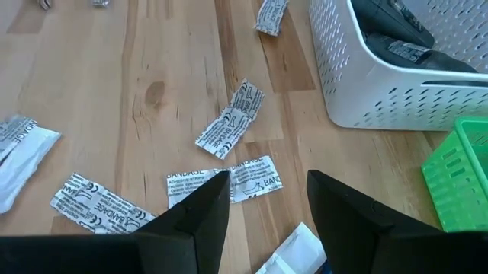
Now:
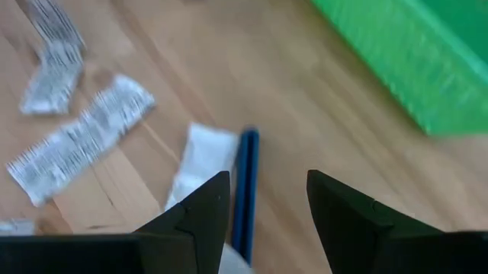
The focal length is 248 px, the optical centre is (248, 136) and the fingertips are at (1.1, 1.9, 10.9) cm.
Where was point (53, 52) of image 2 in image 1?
[233, 114]
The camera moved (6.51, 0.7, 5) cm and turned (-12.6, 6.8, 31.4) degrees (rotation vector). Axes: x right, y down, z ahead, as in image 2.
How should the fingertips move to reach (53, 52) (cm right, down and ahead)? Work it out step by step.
In image 1: (233, 114)
Lens distortion: small
Without the rotation = (233, 114) rotated by (12.6, -6.8, -31.4) degrees = (178, 79)
Disparity in x = 178 - 53 = 125 px
Pixels from centre = 178 - 248 = -70 px
Depth = (focal length · move right - pixels from centre · move ahead) / disparity = (248 · 6.51 - (-70) · 5) / 125 = (1614.48 - (-350)) / 125 = 1964.48 / 125 = 15.7 cm
Right of the camera ≈ -12.6 cm
Down from the camera ≈ -5.4 cm
Offset = (right, down, depth) - fingertips = (-12.6, -5.4, 15.7) - (1.1, 1.9, 10.9) = (-13.7, -7.3, 4.8) cm
Between the fingers? no
